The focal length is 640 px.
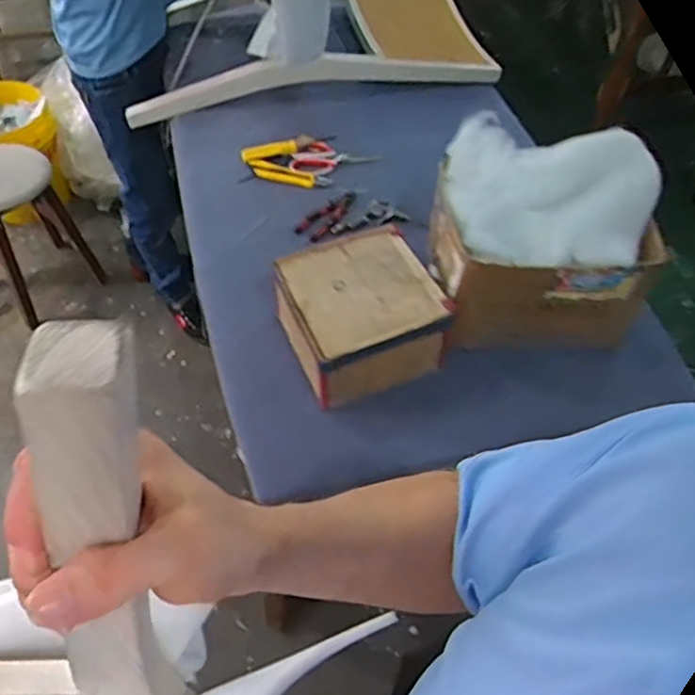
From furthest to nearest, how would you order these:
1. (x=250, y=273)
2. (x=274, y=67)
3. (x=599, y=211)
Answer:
(x=274, y=67) > (x=250, y=273) > (x=599, y=211)

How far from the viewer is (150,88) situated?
156.4 centimetres

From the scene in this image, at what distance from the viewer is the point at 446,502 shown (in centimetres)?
44.0

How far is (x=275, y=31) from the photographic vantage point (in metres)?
1.357

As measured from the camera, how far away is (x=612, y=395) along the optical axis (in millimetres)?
1015

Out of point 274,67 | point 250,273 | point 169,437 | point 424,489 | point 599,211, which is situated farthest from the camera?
point 169,437

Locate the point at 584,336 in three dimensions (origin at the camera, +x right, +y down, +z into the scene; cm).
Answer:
(35.5, -1.6, 95.2)

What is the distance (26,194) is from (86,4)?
51.4cm

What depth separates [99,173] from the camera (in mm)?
2141

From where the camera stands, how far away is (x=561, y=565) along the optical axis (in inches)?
11.04

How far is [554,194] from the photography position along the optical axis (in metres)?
0.889

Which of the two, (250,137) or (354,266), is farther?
(250,137)

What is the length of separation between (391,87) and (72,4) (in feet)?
2.298

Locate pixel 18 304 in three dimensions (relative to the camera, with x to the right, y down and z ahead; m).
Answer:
(-1.006, -0.131, 1.943)

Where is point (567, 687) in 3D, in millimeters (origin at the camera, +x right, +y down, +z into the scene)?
(83, 129, 241)

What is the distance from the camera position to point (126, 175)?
1.626m

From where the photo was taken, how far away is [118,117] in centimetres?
150.9

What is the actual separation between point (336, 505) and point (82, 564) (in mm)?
166

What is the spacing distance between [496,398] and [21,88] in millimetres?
2002

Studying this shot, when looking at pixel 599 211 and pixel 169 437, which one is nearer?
pixel 599 211

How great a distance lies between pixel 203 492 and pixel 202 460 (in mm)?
1476

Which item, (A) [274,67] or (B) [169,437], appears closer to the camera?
(A) [274,67]
